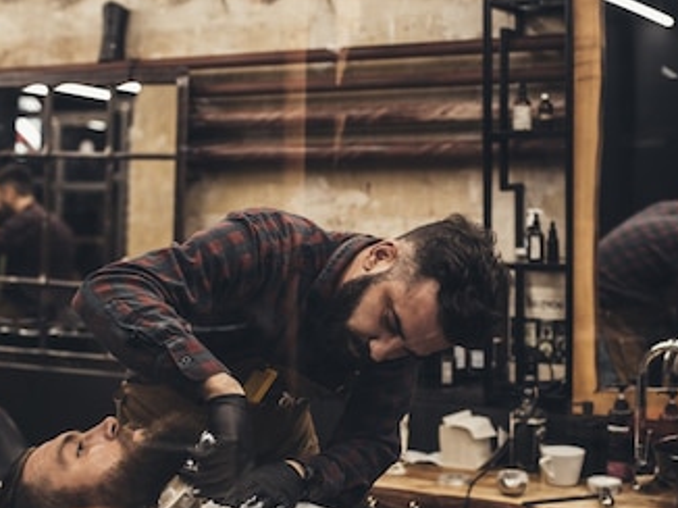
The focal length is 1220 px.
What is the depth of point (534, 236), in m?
3.312
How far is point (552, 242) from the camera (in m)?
3.311
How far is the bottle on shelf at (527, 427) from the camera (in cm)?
321.5
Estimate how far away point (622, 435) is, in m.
3.184
